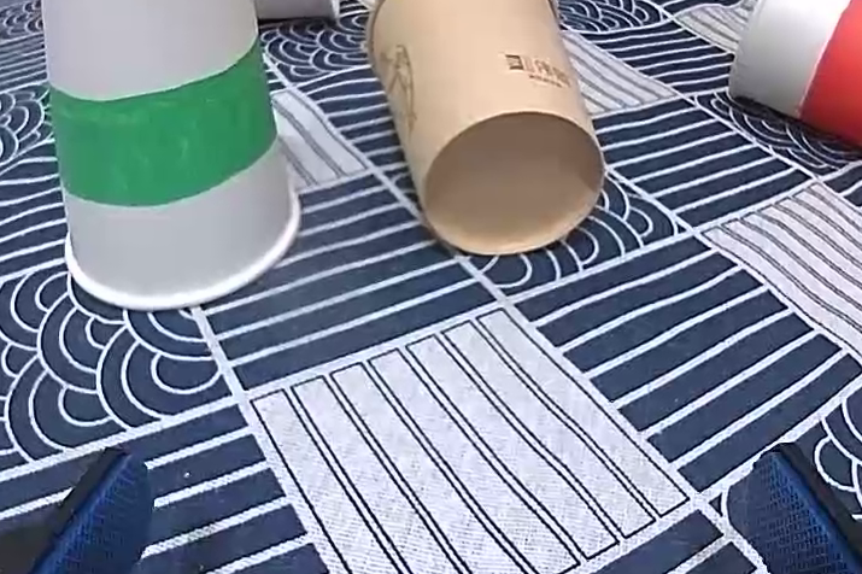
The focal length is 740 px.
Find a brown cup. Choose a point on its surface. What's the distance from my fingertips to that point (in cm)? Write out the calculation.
Where the fingertips would meet: at (445, 450), depth ≈ 12.9 cm
Brown cup: at (465, 45), depth ≈ 20.1 cm
Forward = object depth - fingertip depth = 20.1 - 12.9 = 7.2 cm
Right of the fingertips ≈ 0.6 cm
Down from the fingertips ≈ -9.2 cm
Total distance = sqrt(forward^2 + right^2 + down^2) = sqrt(7.2^2 + 0.6^2 + (-9.2)^2) = 11.7 cm
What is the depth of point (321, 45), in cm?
33.5
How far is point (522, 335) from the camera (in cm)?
18.8
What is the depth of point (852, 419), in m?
0.17
